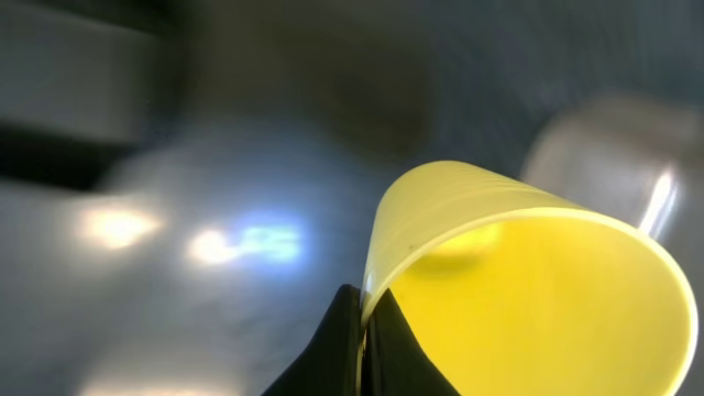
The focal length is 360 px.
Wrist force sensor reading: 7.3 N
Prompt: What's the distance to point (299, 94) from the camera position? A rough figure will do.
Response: ~230 mm

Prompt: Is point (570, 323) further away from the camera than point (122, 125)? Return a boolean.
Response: False

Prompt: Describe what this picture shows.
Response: A yellow cup is held at the tips of a dark gripper, in front of a blurry grey background with bright reflections.

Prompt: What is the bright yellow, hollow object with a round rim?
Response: It is a yellow cup.

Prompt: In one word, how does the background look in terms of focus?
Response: Blurry

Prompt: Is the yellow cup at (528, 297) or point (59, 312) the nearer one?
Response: The yellow cup at (528, 297)

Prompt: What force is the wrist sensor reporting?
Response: The wrist sensor reports 7.3 N.

